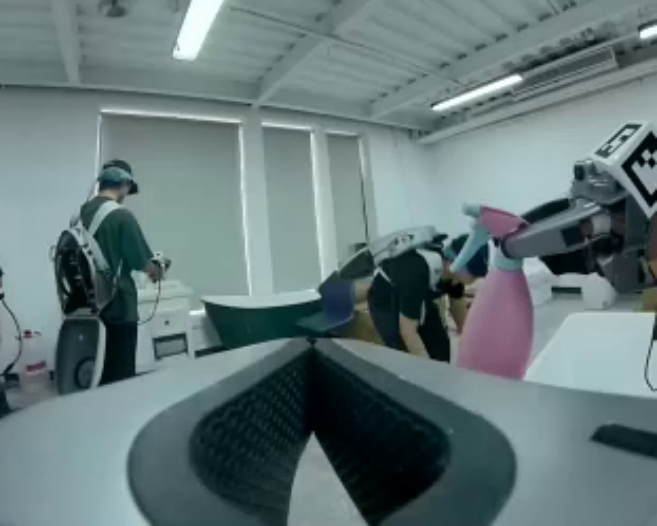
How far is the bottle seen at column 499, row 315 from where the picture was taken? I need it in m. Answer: 0.314 meters
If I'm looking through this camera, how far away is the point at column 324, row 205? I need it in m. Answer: 4.277 meters
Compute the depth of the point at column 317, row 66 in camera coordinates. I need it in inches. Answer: 117.1 inches
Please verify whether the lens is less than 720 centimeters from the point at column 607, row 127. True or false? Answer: true
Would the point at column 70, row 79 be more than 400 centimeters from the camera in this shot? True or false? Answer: false
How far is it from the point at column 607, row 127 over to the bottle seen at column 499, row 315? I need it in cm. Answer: 489.0 centimeters
